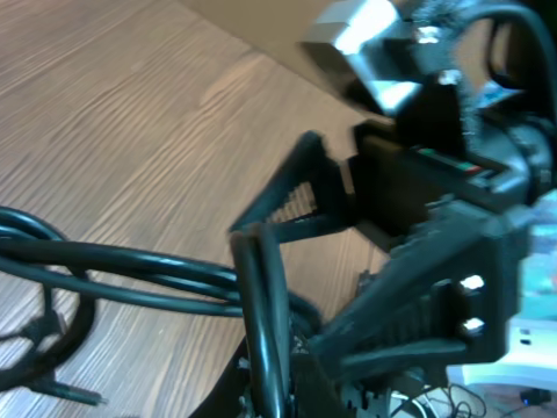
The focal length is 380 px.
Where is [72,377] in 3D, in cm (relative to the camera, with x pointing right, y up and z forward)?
(-20.6, -16.9, 37.4)

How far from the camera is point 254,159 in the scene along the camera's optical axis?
64.1cm

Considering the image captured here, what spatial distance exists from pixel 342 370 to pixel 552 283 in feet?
3.929

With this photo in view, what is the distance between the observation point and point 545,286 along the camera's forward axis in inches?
42.24

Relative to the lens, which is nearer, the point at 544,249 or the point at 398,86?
the point at 398,86

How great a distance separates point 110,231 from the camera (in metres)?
0.472

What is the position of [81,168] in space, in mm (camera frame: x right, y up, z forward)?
(-262, 53, 502)

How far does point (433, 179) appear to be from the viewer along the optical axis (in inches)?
5.91

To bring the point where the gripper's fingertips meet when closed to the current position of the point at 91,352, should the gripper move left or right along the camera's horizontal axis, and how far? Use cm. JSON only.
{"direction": "left", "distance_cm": 19.6}

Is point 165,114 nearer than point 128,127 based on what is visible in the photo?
No

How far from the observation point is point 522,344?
1.085ft

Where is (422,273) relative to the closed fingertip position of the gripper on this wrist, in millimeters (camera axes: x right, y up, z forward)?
(48, 12, 30)

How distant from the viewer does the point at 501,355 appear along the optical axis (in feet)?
0.469

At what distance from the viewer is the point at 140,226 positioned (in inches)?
19.38

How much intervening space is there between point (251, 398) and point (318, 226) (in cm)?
17.3

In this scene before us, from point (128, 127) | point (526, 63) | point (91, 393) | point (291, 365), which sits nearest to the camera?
point (291, 365)

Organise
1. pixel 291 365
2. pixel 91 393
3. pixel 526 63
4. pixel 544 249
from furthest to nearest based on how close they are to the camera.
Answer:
pixel 544 249 > pixel 91 393 > pixel 526 63 > pixel 291 365

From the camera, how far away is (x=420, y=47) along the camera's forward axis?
131 mm

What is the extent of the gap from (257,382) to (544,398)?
1.763 metres

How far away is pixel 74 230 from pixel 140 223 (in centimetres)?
7.7

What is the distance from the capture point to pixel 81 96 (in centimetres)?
56.6

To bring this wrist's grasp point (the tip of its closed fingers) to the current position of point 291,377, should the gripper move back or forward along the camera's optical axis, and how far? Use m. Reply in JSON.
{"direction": "back", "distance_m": 0.028}

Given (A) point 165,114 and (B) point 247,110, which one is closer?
(A) point 165,114

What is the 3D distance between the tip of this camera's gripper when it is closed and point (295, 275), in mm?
457

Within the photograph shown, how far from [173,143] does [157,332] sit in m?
0.292

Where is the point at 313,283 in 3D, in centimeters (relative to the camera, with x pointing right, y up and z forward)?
(5.2, -10.9, 55.2)

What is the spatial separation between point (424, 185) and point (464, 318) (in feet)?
0.177
